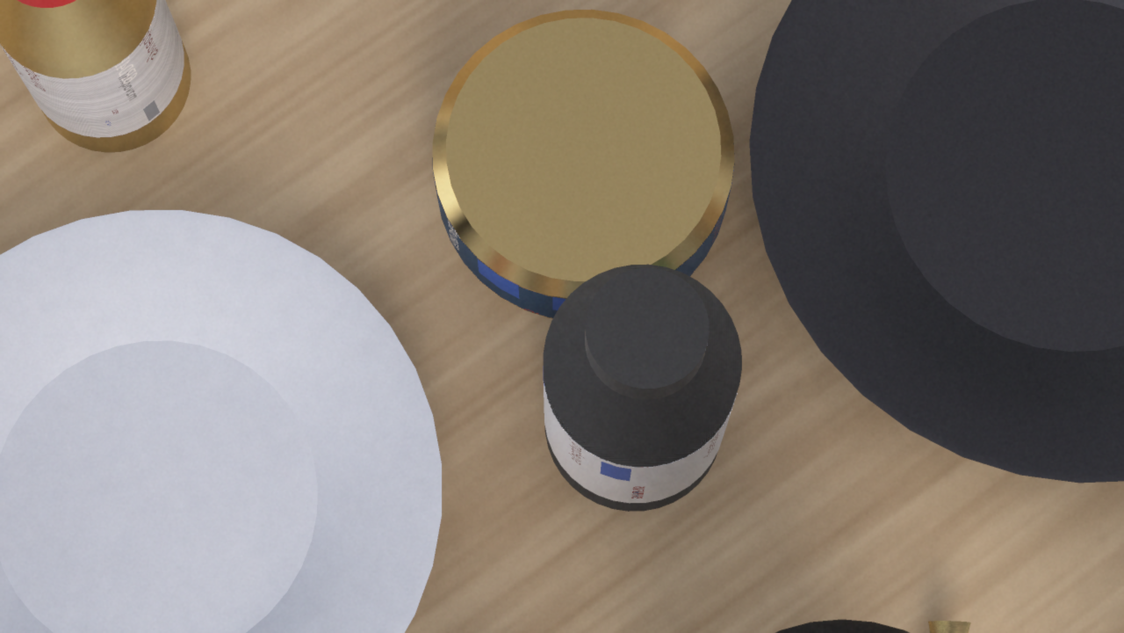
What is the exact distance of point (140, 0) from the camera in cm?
68.6

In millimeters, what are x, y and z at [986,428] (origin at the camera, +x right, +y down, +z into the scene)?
(119, 31, 725)

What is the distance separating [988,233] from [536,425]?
142mm

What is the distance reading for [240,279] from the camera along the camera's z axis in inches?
29.08

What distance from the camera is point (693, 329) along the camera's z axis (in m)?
0.626

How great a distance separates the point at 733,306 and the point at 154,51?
0.591 feet

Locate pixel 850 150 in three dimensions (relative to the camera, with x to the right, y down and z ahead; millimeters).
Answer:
(84, -48, 752)

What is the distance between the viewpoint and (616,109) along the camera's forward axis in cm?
72.7

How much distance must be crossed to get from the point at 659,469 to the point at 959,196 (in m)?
0.142

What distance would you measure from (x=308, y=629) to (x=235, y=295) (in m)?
0.097

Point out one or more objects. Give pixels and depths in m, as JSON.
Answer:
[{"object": "can", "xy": [580, 156], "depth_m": 0.724}]

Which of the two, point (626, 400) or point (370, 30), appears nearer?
point (626, 400)

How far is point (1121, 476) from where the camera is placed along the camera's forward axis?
719mm

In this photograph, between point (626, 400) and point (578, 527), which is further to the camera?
point (578, 527)

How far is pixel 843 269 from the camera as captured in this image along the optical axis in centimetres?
73.9

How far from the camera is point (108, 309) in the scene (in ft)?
2.428

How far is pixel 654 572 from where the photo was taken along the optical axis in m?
0.731
